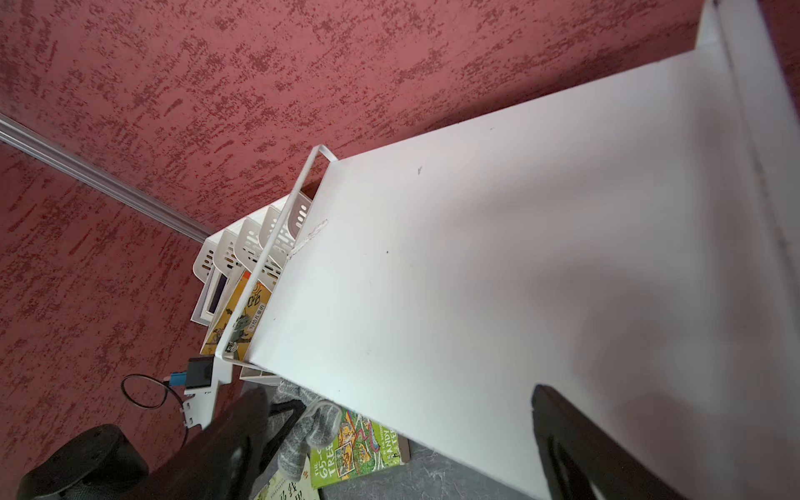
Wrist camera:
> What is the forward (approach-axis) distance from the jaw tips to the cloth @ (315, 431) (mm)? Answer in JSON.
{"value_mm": 166}
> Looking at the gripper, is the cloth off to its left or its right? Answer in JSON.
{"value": "left"}
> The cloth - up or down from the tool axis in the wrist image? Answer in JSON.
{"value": "down"}
